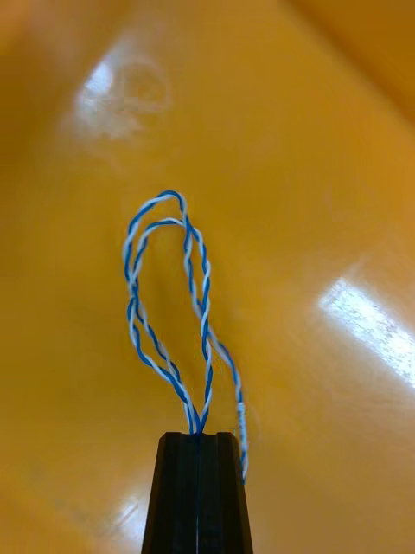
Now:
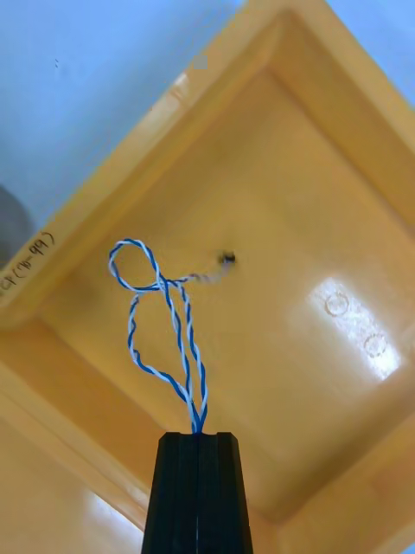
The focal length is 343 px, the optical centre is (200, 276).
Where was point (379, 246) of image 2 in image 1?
out of view
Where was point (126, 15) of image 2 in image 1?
out of view
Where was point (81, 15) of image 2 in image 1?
out of view
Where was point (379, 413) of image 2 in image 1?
out of view
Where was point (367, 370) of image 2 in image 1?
out of view
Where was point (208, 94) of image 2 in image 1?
out of view
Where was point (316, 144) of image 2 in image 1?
[276, 29]
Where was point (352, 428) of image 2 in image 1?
out of view
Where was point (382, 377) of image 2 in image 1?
out of view
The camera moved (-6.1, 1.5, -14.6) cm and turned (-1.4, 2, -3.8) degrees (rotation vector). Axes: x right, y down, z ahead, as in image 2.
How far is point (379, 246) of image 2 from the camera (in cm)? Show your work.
Same point in image 1: out of view, so can't triangulate
Depth ≈ 27.5 cm
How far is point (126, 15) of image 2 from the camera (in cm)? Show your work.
Same point in image 1: out of view, so can't triangulate
Depth ≈ 24.6 cm
